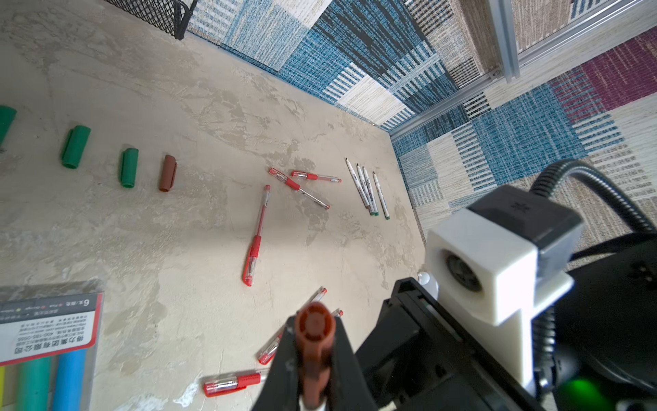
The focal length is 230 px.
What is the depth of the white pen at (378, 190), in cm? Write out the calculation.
Physical size ≈ 13.6 cm
Edge pixels: (373, 172), (388, 219)
Apparent size = √((388 - 373)² + (219 - 172)²) = 49 px
Distance from the camera = focal length × physical size / apparent size = 230 × 13.6 / 49 = 63.8 cm
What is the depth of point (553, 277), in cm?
9.4
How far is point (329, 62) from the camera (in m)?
0.536
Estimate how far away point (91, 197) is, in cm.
22.8
